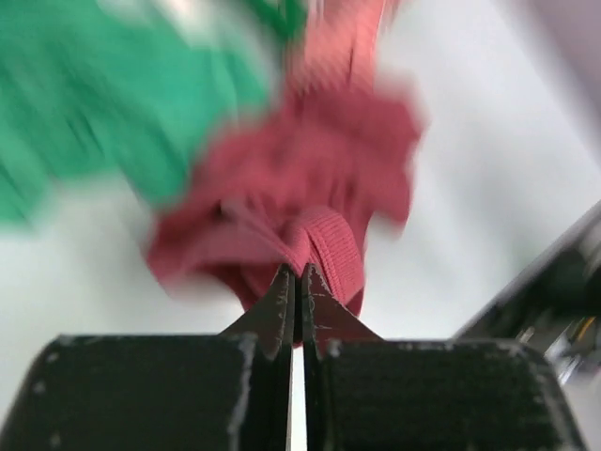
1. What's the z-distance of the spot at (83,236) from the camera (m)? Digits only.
0.297
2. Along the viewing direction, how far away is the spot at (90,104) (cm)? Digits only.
30.3
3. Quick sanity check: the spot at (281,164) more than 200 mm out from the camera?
Yes
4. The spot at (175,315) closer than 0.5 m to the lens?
Yes
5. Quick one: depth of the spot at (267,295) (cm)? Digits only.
10.7
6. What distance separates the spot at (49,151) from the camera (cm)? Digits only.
28.7
